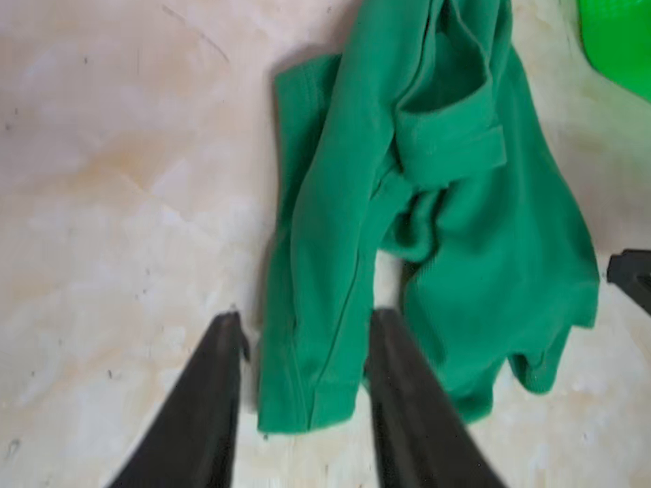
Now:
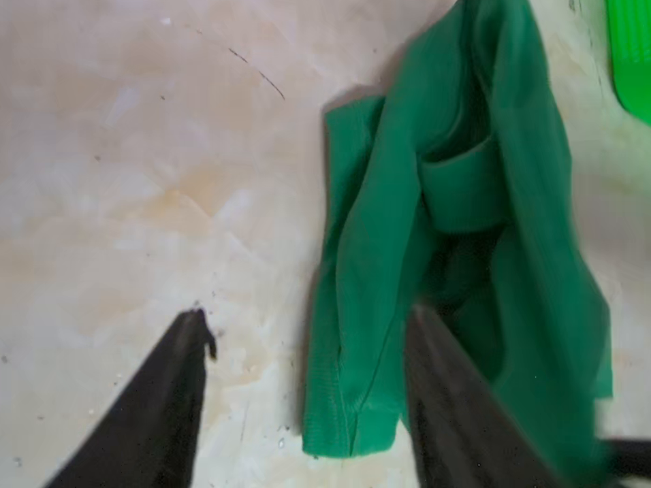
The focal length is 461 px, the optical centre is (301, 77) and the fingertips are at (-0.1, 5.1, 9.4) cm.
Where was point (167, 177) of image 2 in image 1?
[93, 147]
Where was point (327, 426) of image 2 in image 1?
[282, 403]
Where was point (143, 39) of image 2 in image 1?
out of view
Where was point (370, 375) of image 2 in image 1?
[328, 348]
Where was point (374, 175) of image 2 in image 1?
[325, 137]
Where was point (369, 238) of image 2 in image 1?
[326, 205]
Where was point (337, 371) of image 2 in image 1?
[292, 346]
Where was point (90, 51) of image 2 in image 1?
out of view
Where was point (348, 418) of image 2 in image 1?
[305, 392]
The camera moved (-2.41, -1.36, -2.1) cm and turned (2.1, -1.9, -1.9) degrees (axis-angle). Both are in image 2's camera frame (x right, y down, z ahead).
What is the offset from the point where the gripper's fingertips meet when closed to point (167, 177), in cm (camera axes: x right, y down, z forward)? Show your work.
Same point in image 1: (93, 147)
Lens distortion: small
Corrected for the turn = (93, 147) rotated by (-2.1, 1.9, 1.9) degrees = (108, 157)
Parallax in x = 108 - 167 = -59 px
Pixels from centre = 108 - 301 = -193 px
Depth = (focal length · move right - pixels from centre · move ahead) / parallax = (461 · (-2.41) - (-193) · (-2.1)) / (-59) = (-1111.01 - 405.3) / (-59) = -1516.31 / (-59) = 25.7 cm
Right of the camera ≈ -7.5 cm
Down from the camera ≈ 5.3 cm
Offset = (right, down, depth) - fingertips = (-7.5, 5.3, 25.7) - (-0.1, 5.1, 9.4) = (-7.4, 0.2, 16.3) cm
If I closed now, would that point be between the fingertips? no
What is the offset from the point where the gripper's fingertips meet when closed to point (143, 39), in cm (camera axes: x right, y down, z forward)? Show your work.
Same point in image 1: out of view, so can't triangulate
Depth by eye ≈ 26.8 cm
Right of the camera ≈ -9.3 cm
Down from the camera ≈ -2.1 cm
Offset = (right, down, depth) - fingertips = (-9.3, -2.1, 26.8) - (-0.1, 5.1, 9.4) = (-9.2, -7.2, 17.4) cm
If I closed now, would that point be between the fingertips? no
